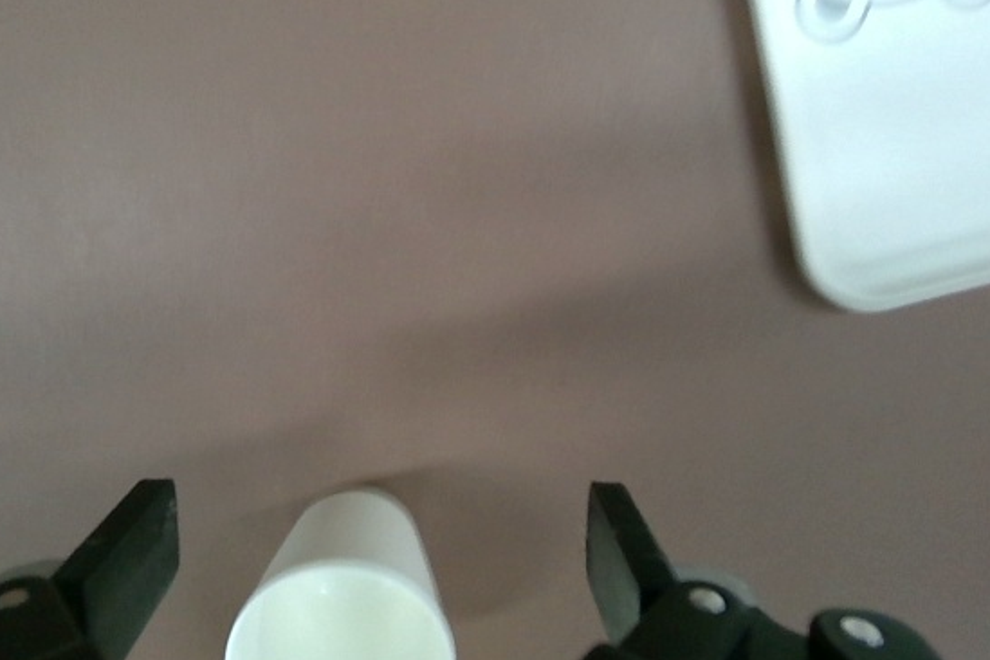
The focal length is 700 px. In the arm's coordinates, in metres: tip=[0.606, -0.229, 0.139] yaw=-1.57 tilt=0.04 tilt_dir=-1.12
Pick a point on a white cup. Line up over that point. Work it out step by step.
White cup: pixel (341, 608)
Spot straight below the gripper: (392, 375)
Error right in the image ~ -0.017 m
Error up in the image ~ -0.060 m
Image right, in the arm's axes = (cos(yaw), sin(yaw)) = (cos(-1.57), sin(-1.57)) = (0.001, -1.000)
Image up, in the arm's axes = (-sin(yaw), cos(yaw)) = (1.000, 0.001)
Move = error right * image right + error up * image up = -0.017 * (0.001, -1.000) + (-0.060) * (1.000, 0.001) = (-0.060, 0.017) m
Target = tip + move = (0.606, -0.229) + (-0.060, 0.017) = (0.546, -0.212) m
Length of the move = sqrt((-0.060)**2 + 0.017**2) = 0.062 m
Lined up to begin with (within 0.02 m)? 0.062 >= 0.02, so no
